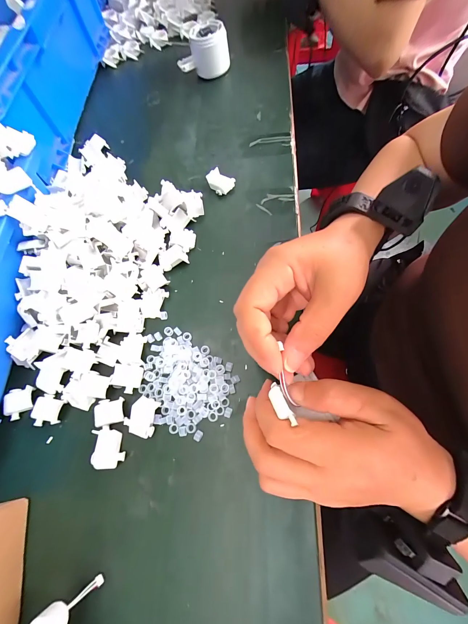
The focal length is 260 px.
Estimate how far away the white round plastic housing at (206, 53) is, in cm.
41.8
